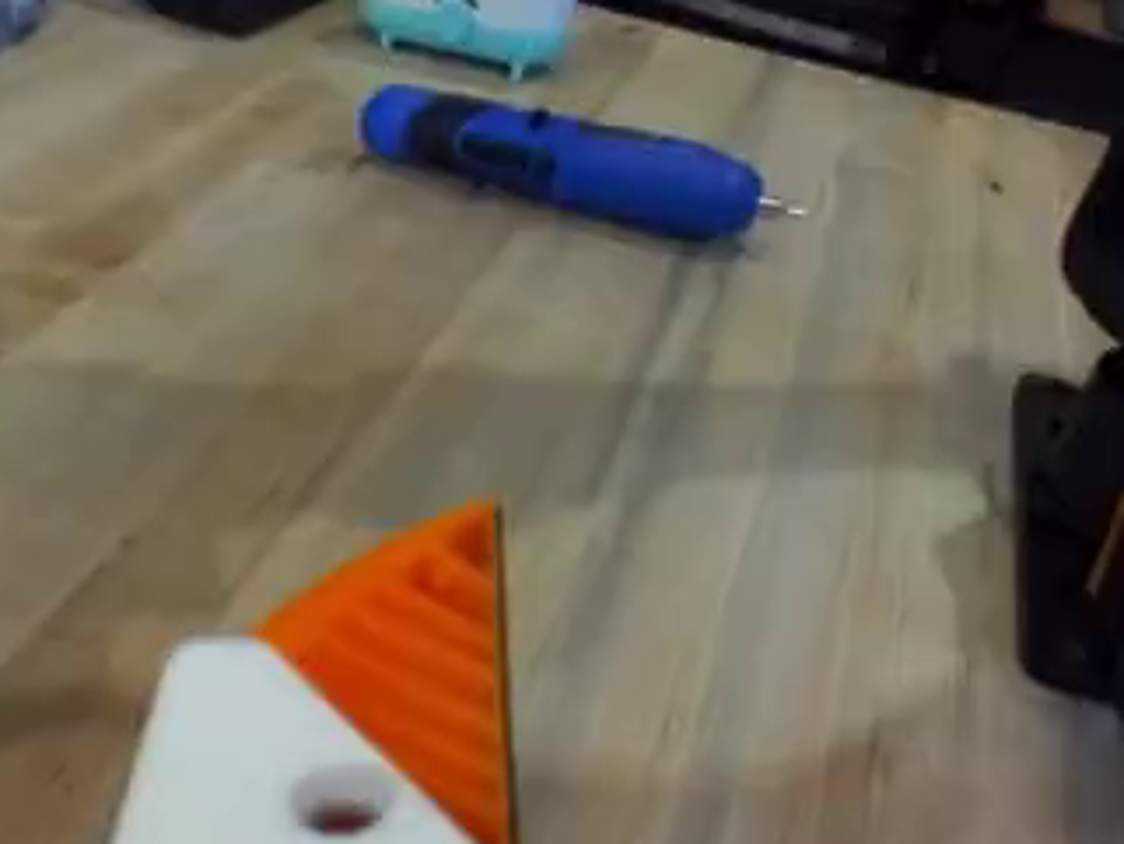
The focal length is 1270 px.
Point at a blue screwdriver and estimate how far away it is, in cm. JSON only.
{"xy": [558, 159], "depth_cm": 62.9}
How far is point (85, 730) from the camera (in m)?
0.349
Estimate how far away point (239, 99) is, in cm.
70.3
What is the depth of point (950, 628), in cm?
43.8
